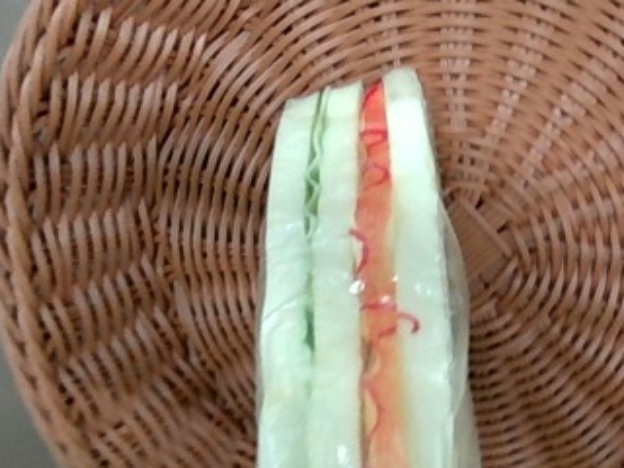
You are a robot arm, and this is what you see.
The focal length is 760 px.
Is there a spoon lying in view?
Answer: No, there isn't.
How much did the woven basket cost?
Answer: The photo can't tell me what the basket cost.
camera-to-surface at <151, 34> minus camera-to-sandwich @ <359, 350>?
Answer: About 0.074 m
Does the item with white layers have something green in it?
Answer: Yes, a thin wavy green strip runs between two of its white layers.
